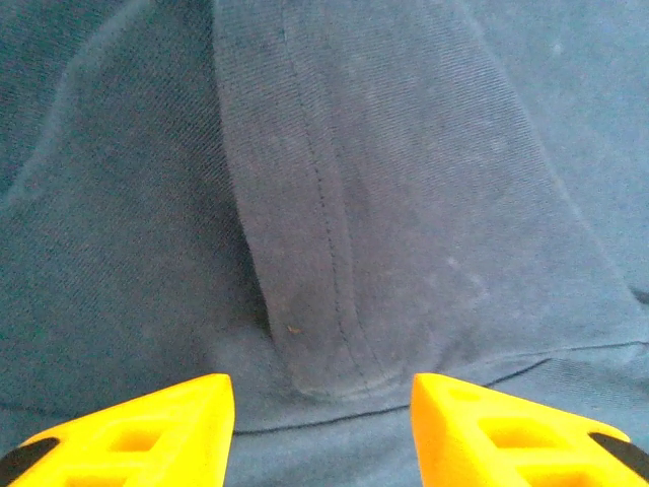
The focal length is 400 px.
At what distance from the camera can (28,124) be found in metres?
0.08

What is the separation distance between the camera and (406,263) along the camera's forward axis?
0.12 meters

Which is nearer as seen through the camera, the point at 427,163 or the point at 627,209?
the point at 427,163

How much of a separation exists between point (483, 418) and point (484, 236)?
0.07 meters

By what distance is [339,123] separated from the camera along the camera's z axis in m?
0.10

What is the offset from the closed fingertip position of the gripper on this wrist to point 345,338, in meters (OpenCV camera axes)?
(0.007, -0.009, 0.019)

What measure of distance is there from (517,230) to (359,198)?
5.7 centimetres

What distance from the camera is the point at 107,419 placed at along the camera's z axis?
2.74 inches

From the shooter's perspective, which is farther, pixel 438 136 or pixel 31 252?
pixel 438 136

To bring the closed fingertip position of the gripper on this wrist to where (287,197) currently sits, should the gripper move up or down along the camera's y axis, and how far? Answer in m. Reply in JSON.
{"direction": "up", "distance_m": 0.047}

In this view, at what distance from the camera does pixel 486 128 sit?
0.12 m

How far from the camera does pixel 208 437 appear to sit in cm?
7.6

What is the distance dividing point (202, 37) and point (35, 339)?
0.08m

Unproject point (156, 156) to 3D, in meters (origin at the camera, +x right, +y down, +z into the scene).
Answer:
(-0.037, -0.020, 0.092)

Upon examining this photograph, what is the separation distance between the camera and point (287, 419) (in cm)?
11.2

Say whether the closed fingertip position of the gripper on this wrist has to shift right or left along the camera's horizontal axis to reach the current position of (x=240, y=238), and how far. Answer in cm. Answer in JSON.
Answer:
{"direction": "left", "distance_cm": 2.1}

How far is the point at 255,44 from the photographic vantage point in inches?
3.66

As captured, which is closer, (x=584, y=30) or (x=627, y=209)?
(x=584, y=30)

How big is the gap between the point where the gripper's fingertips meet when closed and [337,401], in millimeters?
26

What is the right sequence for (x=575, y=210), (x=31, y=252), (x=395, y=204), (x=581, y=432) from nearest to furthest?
1. (x=581, y=432)
2. (x=31, y=252)
3. (x=395, y=204)
4. (x=575, y=210)

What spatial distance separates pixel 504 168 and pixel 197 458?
11.3 centimetres

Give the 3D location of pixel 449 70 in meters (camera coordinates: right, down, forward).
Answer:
(0.037, -0.049, 0.112)

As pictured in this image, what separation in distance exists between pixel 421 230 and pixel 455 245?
1.3cm

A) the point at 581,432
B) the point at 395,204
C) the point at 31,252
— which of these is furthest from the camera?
the point at 395,204

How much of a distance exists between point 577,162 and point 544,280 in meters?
0.04

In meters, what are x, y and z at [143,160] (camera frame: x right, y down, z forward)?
(-0.040, -0.019, 0.091)

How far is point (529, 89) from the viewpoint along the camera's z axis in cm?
12.4
